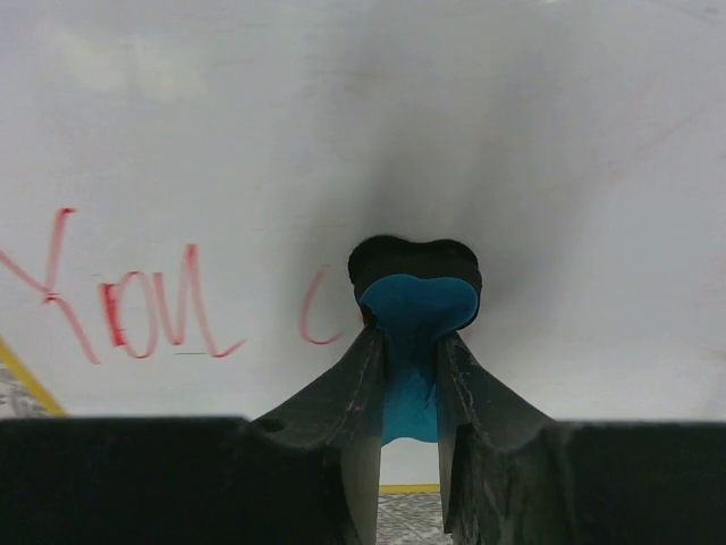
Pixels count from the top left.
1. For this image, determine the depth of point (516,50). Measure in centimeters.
Roughly 10.6 centimeters.
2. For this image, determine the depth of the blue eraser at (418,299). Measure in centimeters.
Roughly 12.8 centimeters.
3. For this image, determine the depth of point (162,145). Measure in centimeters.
Roughly 13.6 centimeters.
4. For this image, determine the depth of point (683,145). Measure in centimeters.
Roughly 11.5 centimeters.
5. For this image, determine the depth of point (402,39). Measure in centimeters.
Roughly 10.8 centimeters.
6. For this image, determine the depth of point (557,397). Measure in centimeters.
Roughly 18.5 centimeters.
